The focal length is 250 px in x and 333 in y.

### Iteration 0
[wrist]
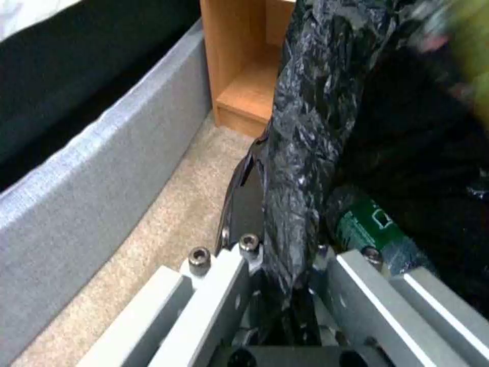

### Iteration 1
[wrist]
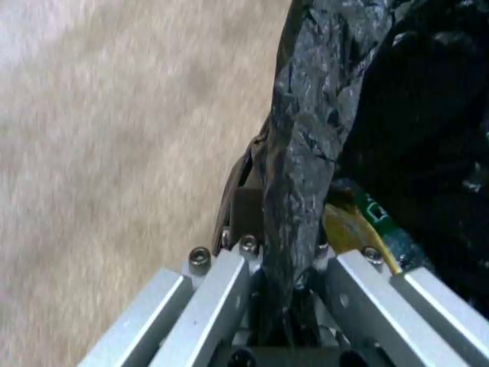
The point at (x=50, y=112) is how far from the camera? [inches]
~13.0 inches

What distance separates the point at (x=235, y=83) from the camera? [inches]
~16.6 inches

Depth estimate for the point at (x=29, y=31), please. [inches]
~13.7 inches

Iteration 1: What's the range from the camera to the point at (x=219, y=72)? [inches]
~16.4 inches

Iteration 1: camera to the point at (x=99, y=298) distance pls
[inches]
~11.7 inches

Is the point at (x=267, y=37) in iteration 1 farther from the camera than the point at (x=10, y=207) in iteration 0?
Yep

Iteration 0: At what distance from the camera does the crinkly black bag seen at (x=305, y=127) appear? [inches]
~3.7 inches

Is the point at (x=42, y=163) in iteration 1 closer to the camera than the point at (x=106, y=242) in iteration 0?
Yep

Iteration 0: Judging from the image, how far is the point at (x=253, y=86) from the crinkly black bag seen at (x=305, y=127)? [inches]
~25.1 inches

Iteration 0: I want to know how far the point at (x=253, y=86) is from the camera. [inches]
~27.7 inches

